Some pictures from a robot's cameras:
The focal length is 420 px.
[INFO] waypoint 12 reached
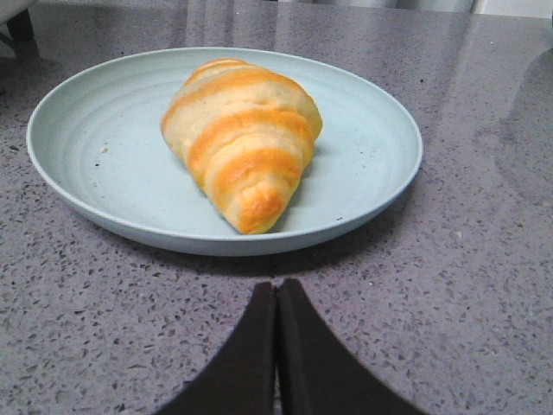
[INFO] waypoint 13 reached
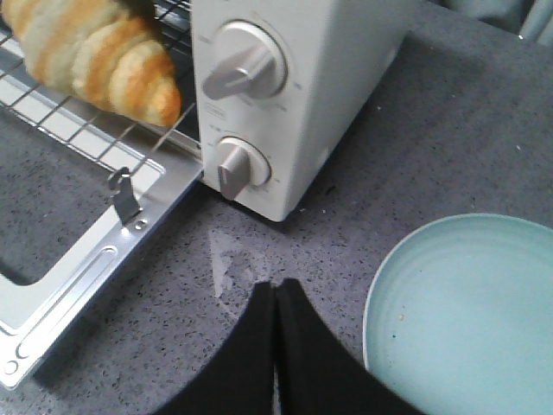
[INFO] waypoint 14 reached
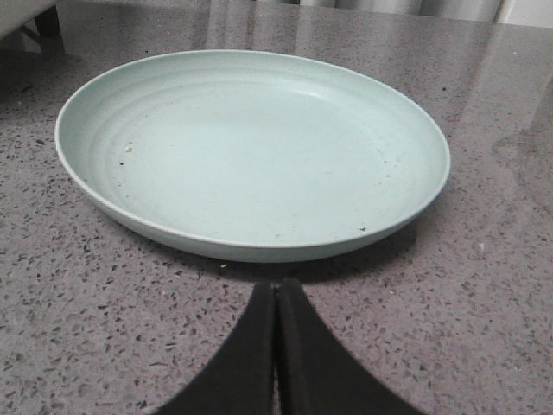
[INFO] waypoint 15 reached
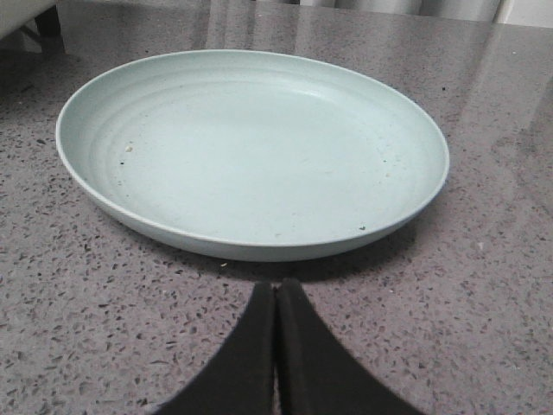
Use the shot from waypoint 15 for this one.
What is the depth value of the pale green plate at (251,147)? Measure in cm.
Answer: 25.3
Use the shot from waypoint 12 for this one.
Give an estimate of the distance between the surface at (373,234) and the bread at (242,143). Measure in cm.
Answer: 7.7
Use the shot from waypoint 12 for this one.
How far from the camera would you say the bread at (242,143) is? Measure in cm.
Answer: 19.2
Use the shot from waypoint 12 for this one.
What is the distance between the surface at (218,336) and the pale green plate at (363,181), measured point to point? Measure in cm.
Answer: 11.9
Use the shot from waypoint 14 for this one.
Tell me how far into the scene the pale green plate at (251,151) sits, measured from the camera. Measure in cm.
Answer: 24.9
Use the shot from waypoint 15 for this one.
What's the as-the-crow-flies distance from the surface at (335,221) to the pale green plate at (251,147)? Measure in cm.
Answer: 7.6
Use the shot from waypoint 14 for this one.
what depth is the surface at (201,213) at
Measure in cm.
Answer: 20.2
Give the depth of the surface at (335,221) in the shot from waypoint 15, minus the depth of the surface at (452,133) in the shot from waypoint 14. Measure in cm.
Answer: -9.4
